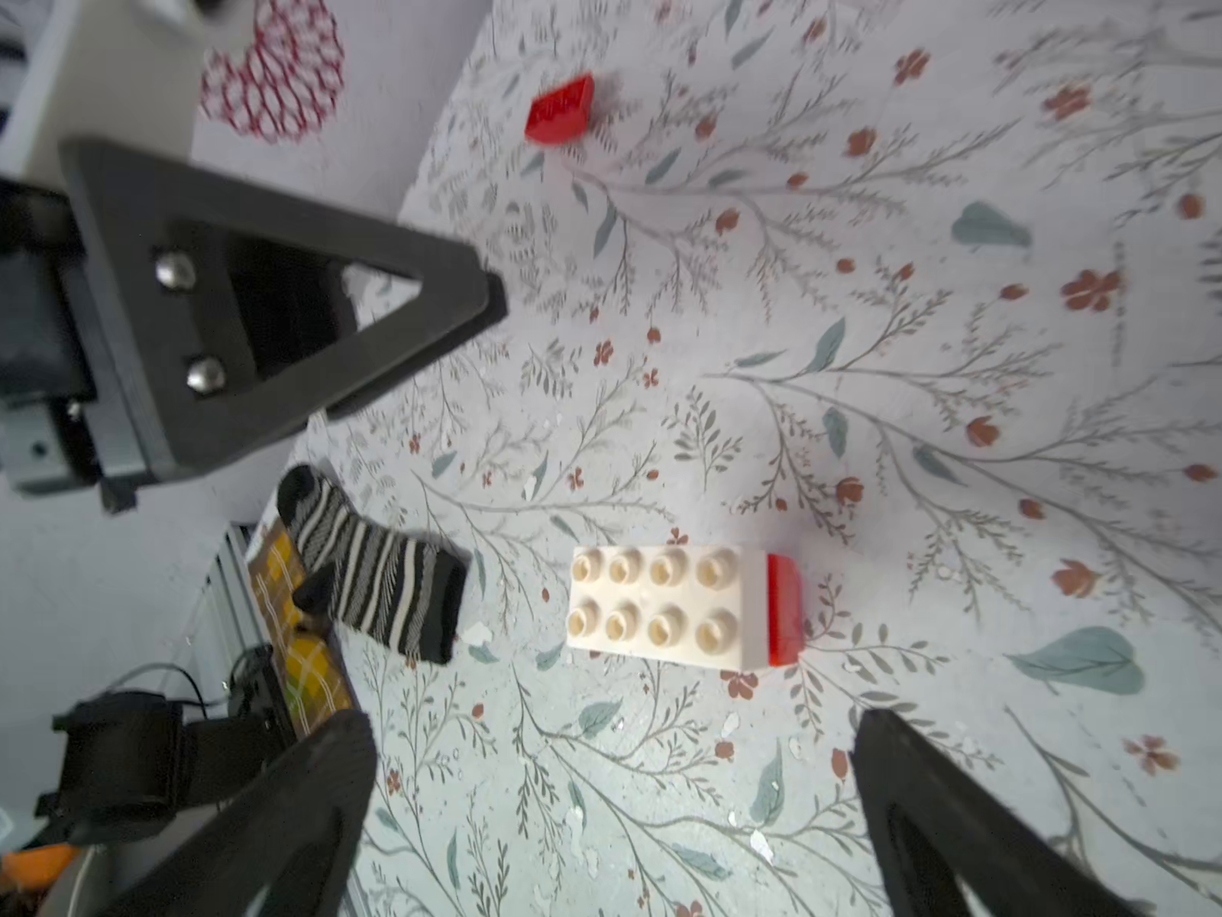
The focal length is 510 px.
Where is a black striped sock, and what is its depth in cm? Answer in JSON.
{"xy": [383, 581], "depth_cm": 41.2}
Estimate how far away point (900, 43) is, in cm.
26.5
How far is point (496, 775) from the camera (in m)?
0.308
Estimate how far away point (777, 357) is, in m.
0.263
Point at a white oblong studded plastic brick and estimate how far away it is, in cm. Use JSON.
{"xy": [667, 625], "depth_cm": 14.9}
